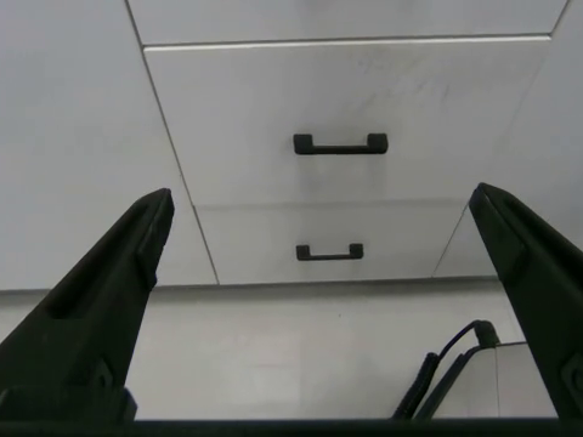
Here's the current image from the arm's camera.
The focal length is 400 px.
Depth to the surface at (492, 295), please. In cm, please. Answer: 75.3
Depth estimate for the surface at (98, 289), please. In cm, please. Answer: 8.9
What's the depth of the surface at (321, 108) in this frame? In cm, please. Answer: 41.6
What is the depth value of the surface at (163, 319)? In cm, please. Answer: 72.9
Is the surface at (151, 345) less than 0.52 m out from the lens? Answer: no
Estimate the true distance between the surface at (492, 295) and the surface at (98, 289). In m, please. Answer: 0.800
